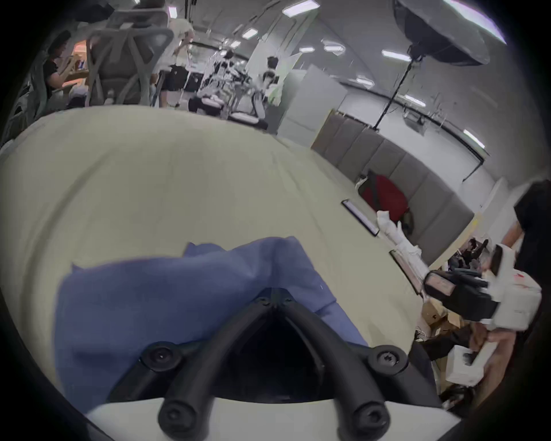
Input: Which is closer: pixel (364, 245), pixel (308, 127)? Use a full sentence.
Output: Out of pixel (364, 245) and pixel (308, 127), closest to the camera is pixel (364, 245).
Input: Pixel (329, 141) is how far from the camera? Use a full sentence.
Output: From where the picture was taken, pixel (329, 141) is about 100.6 cm away.
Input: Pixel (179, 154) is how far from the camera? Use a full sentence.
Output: From the lens, pixel (179, 154) is about 28.9 cm away.
